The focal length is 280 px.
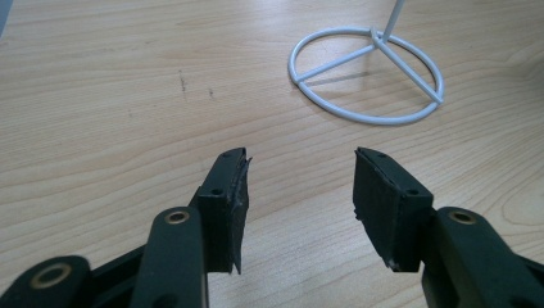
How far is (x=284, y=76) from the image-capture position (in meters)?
0.25

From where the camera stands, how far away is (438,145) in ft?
0.67

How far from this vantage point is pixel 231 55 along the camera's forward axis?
0.26 meters

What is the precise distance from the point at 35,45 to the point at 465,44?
0.43 metres

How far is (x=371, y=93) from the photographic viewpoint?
0.24m

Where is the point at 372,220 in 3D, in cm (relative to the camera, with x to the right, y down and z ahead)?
(3.2, 2.1, 8.9)

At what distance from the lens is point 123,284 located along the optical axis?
63 mm

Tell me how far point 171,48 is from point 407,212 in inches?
10.37

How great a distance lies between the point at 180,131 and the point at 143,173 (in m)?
0.04

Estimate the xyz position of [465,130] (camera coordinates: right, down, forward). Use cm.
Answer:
(15.0, -1.9, 21.5)

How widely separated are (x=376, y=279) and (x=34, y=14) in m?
0.40

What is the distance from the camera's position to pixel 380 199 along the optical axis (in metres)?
0.08

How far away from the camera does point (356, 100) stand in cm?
23.1

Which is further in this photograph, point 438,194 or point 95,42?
point 95,42

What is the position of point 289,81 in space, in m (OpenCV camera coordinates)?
(0.015, -0.063, 0.243)

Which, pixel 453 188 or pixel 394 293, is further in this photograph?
pixel 453 188

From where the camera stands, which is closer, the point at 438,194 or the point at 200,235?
the point at 200,235

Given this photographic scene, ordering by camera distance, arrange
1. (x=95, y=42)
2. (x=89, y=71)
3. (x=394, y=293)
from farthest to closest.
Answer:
(x=95, y=42)
(x=89, y=71)
(x=394, y=293)

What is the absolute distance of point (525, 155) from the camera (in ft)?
0.66

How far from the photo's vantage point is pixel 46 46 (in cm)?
26.1

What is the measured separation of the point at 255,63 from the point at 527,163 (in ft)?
0.74

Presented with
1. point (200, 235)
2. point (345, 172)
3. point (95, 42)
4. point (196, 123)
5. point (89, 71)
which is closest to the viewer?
point (200, 235)

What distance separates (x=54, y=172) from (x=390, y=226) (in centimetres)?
20.3
